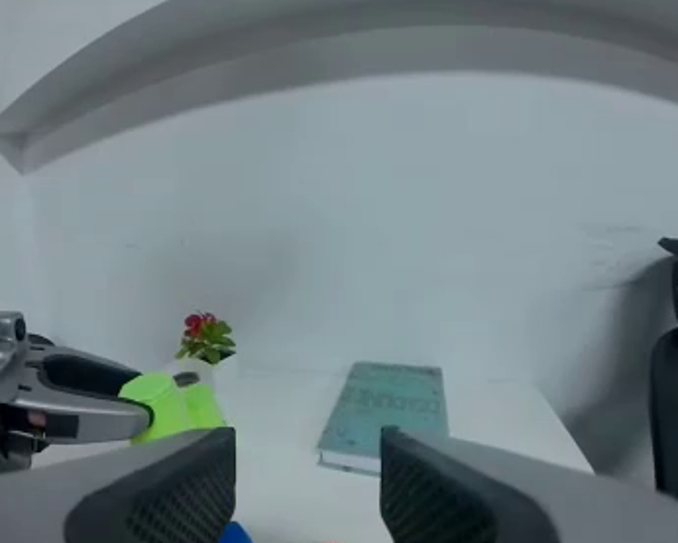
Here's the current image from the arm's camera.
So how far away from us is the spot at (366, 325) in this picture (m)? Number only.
0.567
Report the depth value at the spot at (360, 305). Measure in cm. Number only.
56.3
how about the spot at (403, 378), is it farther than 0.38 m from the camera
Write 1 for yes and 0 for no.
1
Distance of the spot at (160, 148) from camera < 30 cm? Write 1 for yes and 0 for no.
0
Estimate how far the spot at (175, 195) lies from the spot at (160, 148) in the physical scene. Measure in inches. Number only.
4.7
